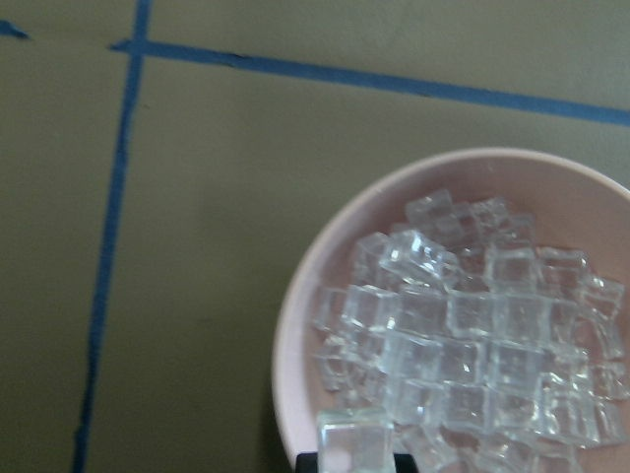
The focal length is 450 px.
How far is the spot at pixel (470, 319) away from the spot at pixel (448, 326) (cm)? Tell me briefly.
=> Looks like 1.2 centimeters.
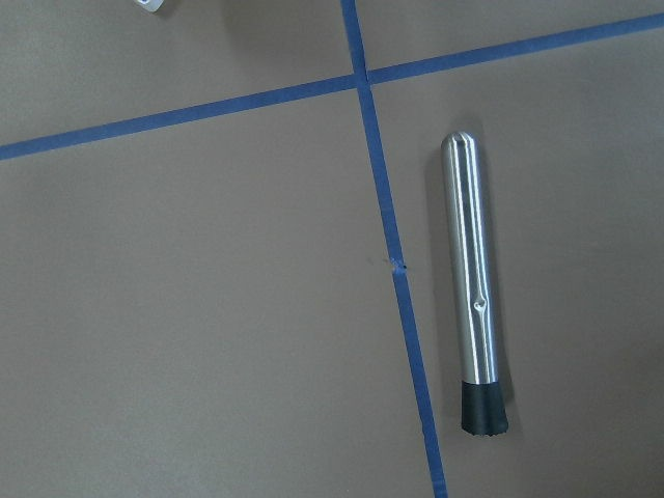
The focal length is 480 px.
How far is the spot at pixel (537, 466) away from the spot at pixel (14, 78) (cm)? Tell me briefly.
=> Looks like 47.6 centimeters.
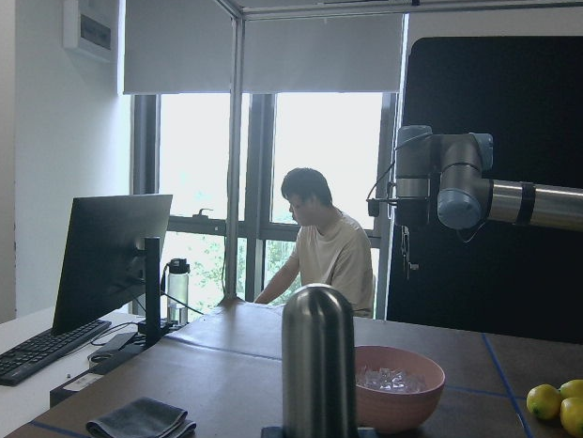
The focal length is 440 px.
How far is the spot at pixel (337, 312) away from the spot at pixel (568, 228) (cm)? Tell me briefly.
=> Looks like 76.7 centimeters.
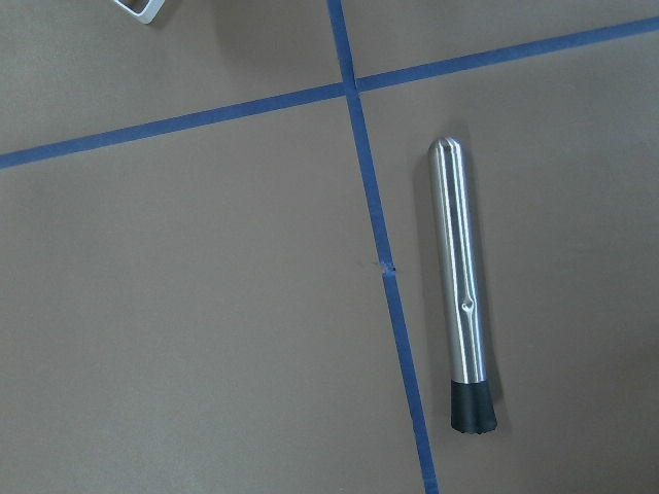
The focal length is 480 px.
How far is the spot at pixel (632, 246) away from the spot at pixel (340, 276) (cm)? Tell me briefly.
=> Looks like 21.6 centimeters.
